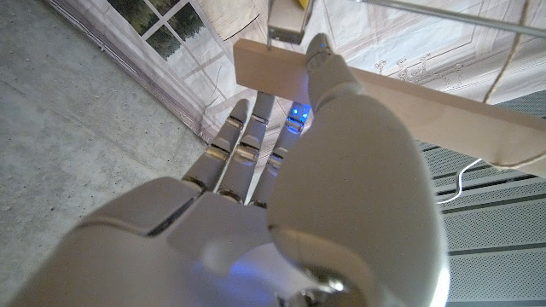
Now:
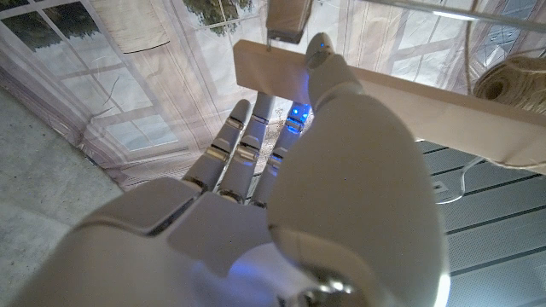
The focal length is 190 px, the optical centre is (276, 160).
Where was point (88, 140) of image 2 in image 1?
[204, 128]
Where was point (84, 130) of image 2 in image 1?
[201, 120]
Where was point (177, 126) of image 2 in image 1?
hidden
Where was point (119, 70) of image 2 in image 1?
[220, 59]
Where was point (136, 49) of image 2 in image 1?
[232, 33]
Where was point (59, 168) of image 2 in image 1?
[190, 153]
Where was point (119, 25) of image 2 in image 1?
[217, 13]
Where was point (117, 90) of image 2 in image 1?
[220, 79]
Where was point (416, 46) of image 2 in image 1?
out of view
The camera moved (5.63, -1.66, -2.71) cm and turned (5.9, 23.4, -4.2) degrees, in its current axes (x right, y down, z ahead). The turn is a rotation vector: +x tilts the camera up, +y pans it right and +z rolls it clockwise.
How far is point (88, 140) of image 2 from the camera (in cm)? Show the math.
In image 1: (204, 128)
Lens distortion: small
With the camera's turn undone = (204, 128) rotated by (-5.9, -23.4, 4.2) degrees = (97, 132)
Disparity in x = 97 − 88 = 9 px, too small to triangulate
Depth by eye ≈ 60.3 cm
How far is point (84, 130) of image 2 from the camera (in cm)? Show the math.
In image 1: (201, 120)
Lens distortion: small
With the camera's turn undone = (201, 120) rotated by (-5.9, -23.4, 4.2) degrees = (94, 121)
Disparity in x = 94 − 84 = 10 px
Pixels from centre = 94 − 276 = -182 px
Depth = (focal length × move right − pixels from centre × move ahead) ÷ disparity = (190 × 5.63 − (-182) × (-2.71)) ÷ 10 = (1069.7 − 493.22) ÷ 10 = 576.48 ÷ 10 = 57.6 cm
